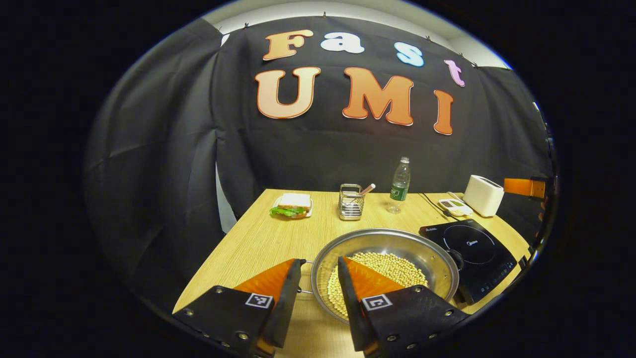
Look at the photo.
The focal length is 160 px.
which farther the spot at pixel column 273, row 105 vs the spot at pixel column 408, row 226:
The spot at pixel column 273, row 105
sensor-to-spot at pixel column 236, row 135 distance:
72.9 centimetres
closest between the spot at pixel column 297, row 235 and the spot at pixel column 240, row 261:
The spot at pixel column 240, row 261
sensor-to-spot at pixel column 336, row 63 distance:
54.5 centimetres
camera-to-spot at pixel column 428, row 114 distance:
60.5 centimetres
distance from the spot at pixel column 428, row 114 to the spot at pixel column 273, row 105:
79.2 centimetres
